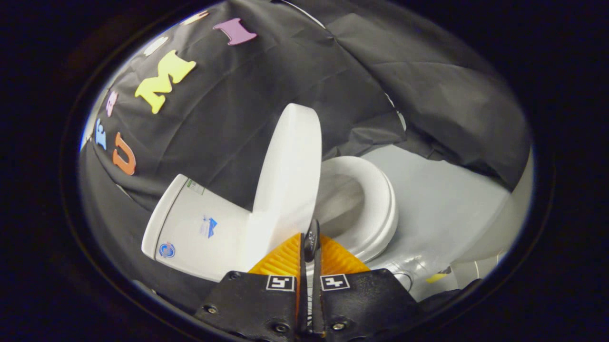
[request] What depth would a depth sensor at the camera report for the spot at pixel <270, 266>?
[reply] 0.083 m
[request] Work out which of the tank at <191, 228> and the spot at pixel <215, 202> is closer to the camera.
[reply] The tank at <191, 228>
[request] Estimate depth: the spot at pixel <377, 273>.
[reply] 0.062 m
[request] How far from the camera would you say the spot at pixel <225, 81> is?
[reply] 0.479 m
